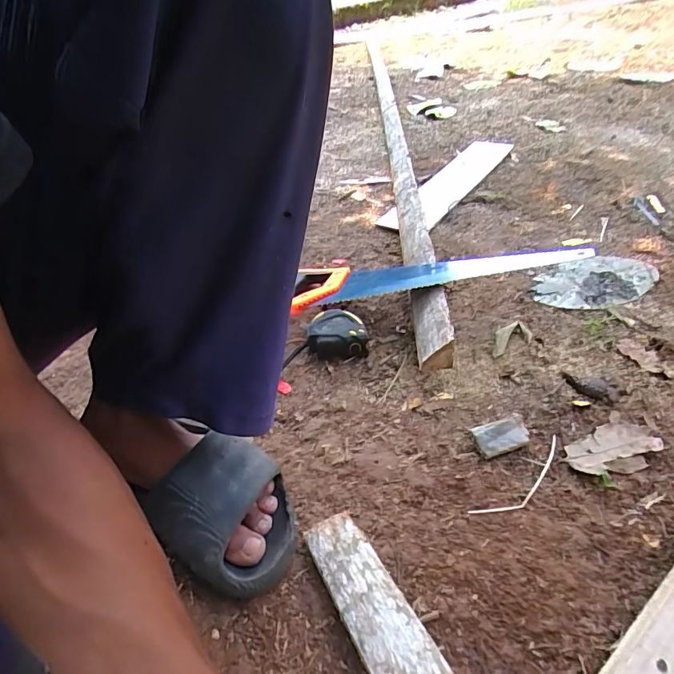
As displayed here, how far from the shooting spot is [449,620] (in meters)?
0.366

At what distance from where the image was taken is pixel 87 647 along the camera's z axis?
0.757 ft

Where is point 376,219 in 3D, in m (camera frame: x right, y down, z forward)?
(0.079, -0.234, 0.894)

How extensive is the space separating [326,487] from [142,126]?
1.196ft

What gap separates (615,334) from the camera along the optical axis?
604 millimetres

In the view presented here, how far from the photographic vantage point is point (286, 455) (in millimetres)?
496

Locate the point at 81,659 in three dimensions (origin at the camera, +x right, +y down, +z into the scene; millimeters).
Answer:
(-132, 166, 230)

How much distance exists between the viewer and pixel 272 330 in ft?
1.116

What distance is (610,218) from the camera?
0.829 meters

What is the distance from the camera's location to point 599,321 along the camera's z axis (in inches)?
24.66

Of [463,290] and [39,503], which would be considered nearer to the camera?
[39,503]

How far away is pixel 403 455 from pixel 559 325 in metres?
0.317

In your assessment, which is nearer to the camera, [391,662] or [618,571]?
[391,662]

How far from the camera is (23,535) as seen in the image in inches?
9.03

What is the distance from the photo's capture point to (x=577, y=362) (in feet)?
1.881

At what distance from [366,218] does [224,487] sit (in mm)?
638

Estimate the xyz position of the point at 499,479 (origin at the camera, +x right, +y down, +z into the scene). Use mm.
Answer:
(165, 145, 455)

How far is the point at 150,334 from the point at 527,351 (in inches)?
18.28

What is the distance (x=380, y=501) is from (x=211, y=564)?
0.544 ft

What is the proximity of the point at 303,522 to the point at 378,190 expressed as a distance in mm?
780

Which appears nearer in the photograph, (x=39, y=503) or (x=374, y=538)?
(x=39, y=503)

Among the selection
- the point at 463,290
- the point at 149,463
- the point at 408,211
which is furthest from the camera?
the point at 408,211

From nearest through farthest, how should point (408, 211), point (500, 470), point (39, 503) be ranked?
point (39, 503), point (500, 470), point (408, 211)
